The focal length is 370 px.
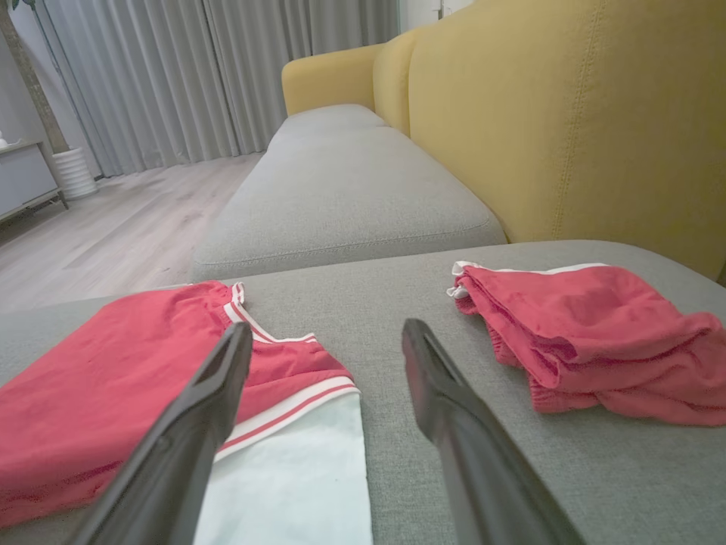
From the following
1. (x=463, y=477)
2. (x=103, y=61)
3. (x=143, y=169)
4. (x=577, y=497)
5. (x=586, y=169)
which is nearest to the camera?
(x=463, y=477)

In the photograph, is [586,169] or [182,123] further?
[182,123]

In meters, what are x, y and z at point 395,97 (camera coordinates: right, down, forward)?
(0.136, -0.746, 1.669)

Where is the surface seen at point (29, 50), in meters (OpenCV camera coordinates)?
(-2.662, -1.798, 2.733)

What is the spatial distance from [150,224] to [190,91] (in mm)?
1980

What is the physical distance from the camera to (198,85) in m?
3.32

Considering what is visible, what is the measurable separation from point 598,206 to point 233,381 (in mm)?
595

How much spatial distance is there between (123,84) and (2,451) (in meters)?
4.06

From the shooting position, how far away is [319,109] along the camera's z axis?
93.84 inches

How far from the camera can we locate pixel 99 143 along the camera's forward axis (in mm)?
3449

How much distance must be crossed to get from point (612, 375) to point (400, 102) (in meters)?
1.60

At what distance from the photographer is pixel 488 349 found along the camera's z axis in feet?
0.94

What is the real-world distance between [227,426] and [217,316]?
27.6 centimetres

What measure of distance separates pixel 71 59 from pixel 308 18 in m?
2.14

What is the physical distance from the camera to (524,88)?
1.930ft

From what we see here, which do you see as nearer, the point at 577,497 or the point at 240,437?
the point at 577,497

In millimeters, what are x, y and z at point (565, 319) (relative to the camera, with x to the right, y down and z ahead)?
(118, 28, 228)

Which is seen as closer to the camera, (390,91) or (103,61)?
(390,91)

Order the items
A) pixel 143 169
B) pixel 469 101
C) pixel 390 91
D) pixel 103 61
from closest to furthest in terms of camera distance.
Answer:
pixel 469 101
pixel 390 91
pixel 103 61
pixel 143 169

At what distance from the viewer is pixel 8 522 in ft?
0.58

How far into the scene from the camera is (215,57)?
3.24 m

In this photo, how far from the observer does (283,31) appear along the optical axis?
3.21 meters

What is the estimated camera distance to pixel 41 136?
2735mm
